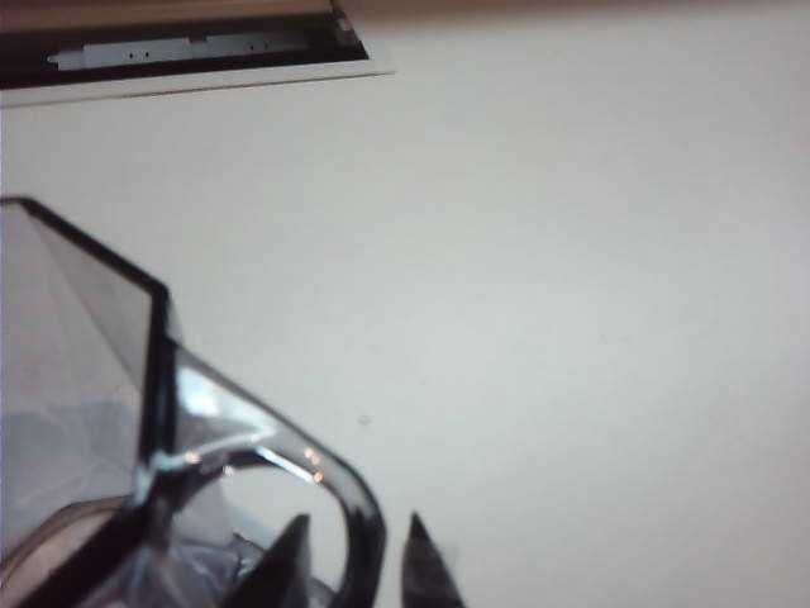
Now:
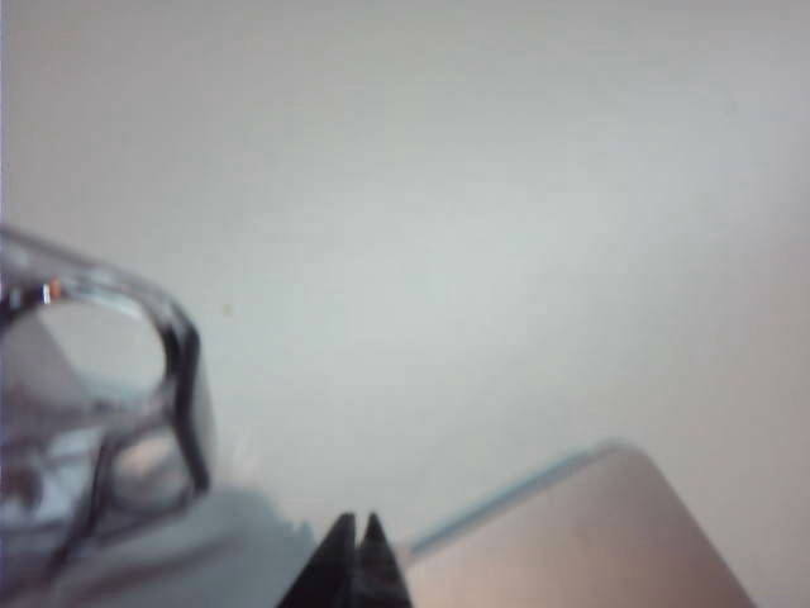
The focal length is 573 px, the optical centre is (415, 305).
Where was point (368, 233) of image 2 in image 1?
[510, 348]
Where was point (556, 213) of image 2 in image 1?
[718, 345]
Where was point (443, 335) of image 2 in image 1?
[592, 472]
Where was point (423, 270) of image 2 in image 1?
[569, 394]
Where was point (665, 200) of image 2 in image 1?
out of view
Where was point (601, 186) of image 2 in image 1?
[769, 320]
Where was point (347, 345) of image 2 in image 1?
[484, 470]
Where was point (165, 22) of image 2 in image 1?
[328, 132]
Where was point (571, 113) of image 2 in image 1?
[729, 239]
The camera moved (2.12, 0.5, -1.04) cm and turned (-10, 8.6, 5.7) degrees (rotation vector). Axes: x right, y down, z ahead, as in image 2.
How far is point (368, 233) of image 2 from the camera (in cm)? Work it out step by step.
In image 1: (510, 348)
Lens distortion: small
Corrected for the turn = (510, 348) rotated by (10, -8.6, -5.7) degrees = (422, 242)
Disparity in x = 422 − 368 = 54 px
Pixels from centre = 422 − 415 = 7 px
Depth = (focal length × move right − pixels from centre × move ahead) / disparity = (573 × 2.12 − 7 × (-1.04)) / 54 = (1214.76 − (-7.28)) / 54 = 1222.04 / 54 = 22.6 cm
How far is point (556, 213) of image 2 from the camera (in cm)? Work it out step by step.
In image 1: (718, 345)
Lens distortion: small
Corrected for the turn = (718, 345) rotated by (10, -8.6, -5.7) degrees = (614, 221)
Disparity in x = 614 − 556 = 58 px
Pixels from centre = 614 − 415 = 199 px
Depth = (focal length × move right − pixels from centre × move ahead) / disparity = (573 × 2.12 − 199 × (-1.04)) / 58 = (1214.76 − (-206.96)) / 58 = 1421.72 / 58 = 24.5 cm
